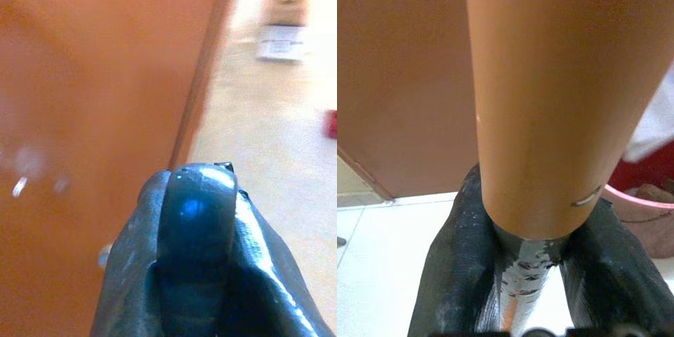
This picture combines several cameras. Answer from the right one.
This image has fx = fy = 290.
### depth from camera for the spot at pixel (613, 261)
2.4 inches

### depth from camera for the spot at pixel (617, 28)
1.7 inches

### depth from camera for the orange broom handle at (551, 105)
2.1 inches

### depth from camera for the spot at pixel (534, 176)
2.5 inches

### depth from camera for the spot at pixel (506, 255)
2.8 inches

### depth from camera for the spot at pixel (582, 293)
2.5 inches

